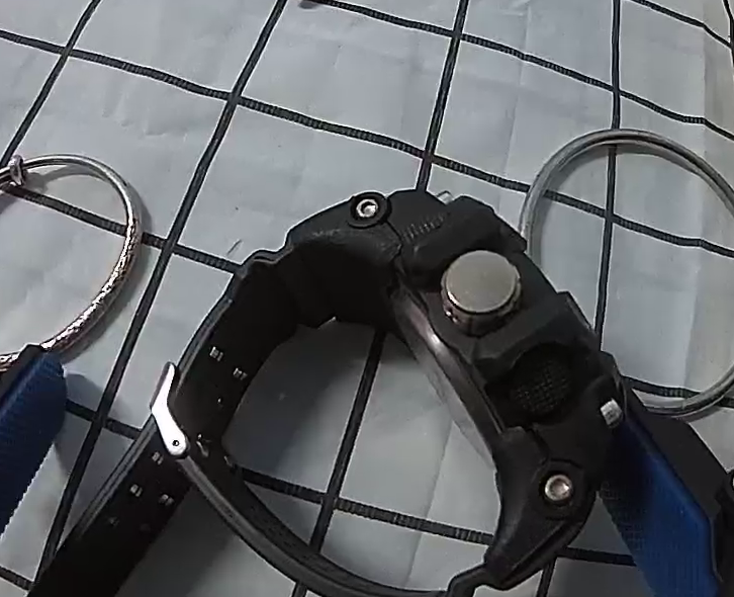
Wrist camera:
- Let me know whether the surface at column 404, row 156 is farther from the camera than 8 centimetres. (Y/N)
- Y
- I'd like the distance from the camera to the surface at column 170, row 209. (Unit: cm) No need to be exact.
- Depth: 13 centimetres.
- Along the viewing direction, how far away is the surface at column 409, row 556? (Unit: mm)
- Looks like 115 millimetres.
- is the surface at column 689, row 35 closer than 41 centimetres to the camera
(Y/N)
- Y
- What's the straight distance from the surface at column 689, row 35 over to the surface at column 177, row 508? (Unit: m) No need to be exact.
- About 0.19 metres, straight-line.
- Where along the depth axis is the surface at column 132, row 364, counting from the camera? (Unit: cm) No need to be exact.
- 12 centimetres from the camera.
